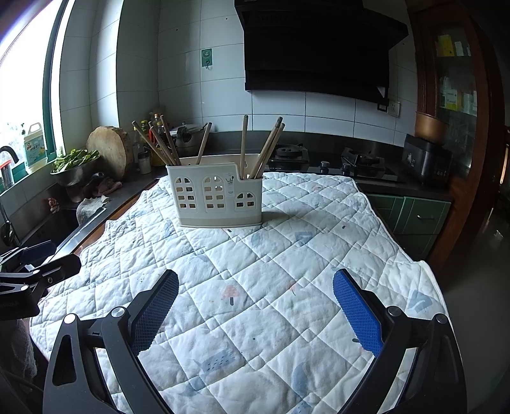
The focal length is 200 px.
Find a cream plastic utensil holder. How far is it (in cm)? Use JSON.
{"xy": [211, 197], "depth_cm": 39.4}
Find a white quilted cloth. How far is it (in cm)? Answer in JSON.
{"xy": [280, 350], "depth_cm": 19.7}
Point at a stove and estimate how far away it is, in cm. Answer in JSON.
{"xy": [287, 158], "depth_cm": 92.9}
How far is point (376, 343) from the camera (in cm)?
5.3
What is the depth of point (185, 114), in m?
1.144
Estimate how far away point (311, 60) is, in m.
0.815
